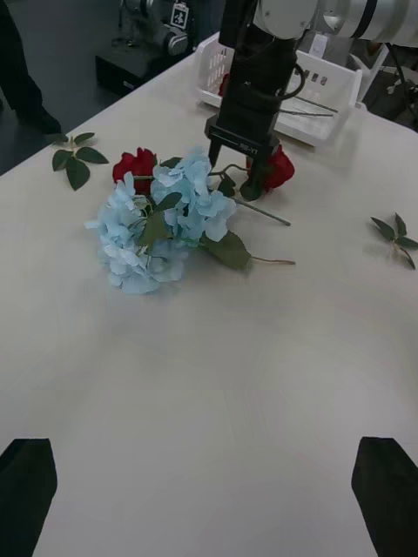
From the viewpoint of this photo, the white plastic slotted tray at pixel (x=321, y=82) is 90 cm away.
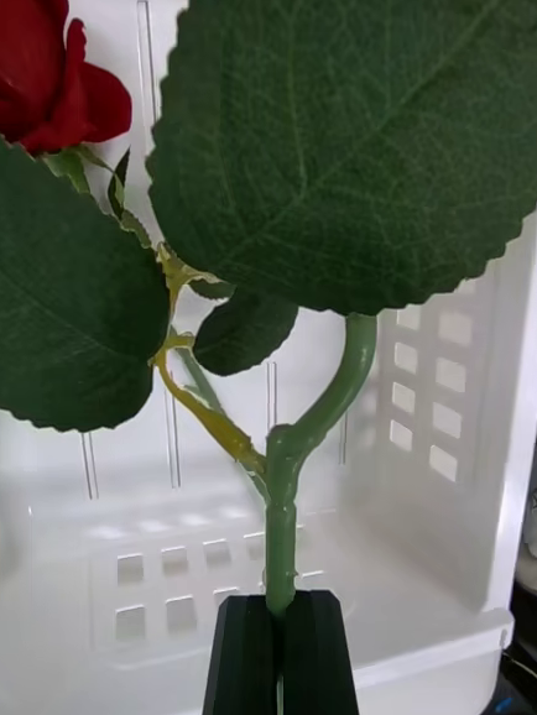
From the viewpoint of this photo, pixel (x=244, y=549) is 29 cm away.
